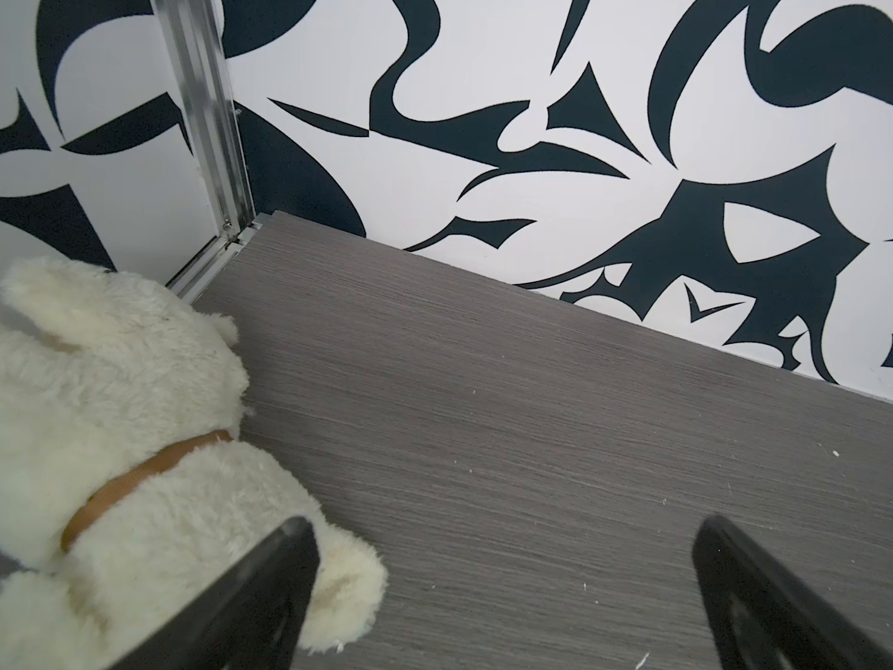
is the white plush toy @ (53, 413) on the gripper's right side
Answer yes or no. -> no
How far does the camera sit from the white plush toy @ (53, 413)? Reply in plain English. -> About 0.193 m from the camera.
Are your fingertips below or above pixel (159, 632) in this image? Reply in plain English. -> The fingertips appear above pixel (159, 632) in the image.
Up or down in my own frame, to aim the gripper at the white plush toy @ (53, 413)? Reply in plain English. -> Shift down.
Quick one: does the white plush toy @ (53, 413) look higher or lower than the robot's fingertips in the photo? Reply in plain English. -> In the photo, the white plush toy @ (53, 413) appears higher than the robot's fingertips.
